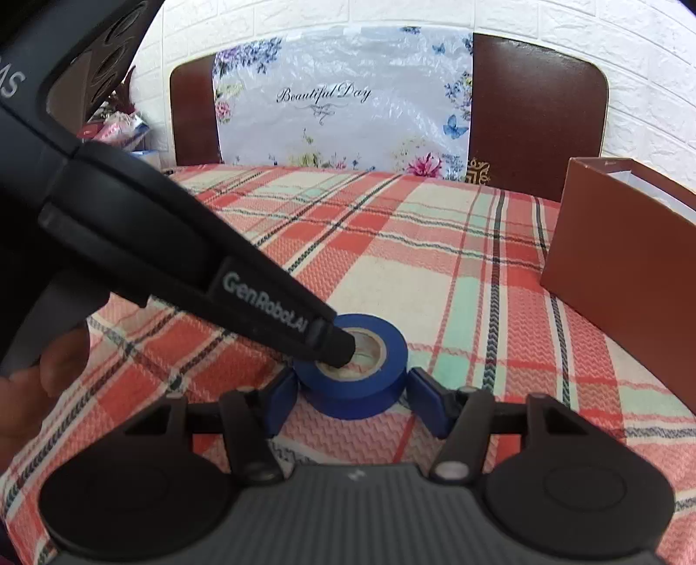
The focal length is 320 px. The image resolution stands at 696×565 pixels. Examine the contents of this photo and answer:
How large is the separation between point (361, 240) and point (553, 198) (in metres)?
0.318

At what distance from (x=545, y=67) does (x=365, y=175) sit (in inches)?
12.20

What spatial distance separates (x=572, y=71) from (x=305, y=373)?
0.490 m

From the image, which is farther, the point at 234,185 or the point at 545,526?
the point at 234,185

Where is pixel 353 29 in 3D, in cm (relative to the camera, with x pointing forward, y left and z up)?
(35.5, 0.3, 41.1)

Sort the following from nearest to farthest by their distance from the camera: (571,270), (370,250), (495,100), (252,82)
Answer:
(571,270) → (370,250) → (495,100) → (252,82)

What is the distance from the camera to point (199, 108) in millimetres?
518

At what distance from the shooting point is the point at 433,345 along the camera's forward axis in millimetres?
179

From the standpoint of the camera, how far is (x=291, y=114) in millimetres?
467

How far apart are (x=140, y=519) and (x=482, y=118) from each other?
497 millimetres

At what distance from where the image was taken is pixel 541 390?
149mm

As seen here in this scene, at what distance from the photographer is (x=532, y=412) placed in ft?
0.254

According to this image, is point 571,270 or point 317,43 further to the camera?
point 317,43

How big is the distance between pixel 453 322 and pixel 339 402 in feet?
0.320

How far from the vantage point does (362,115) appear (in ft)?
1.418

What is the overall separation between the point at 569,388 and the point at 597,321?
73 millimetres

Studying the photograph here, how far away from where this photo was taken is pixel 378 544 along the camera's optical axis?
40 millimetres

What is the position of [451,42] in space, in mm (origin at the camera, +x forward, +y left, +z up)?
(324, -131, 363)

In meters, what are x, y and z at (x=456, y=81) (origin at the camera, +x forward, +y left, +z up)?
(0.357, -0.139, 0.311)

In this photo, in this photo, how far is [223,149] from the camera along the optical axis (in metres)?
0.556

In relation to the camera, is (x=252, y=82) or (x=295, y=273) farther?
(x=252, y=82)

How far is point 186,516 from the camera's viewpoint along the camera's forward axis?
0.042m

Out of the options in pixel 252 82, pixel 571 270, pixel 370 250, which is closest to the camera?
pixel 571 270
